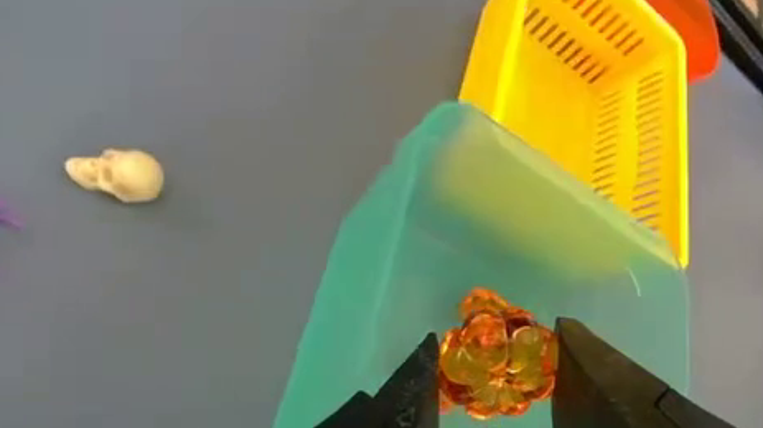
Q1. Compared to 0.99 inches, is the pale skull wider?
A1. Nope

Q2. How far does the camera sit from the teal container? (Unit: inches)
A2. About 8.6 inches

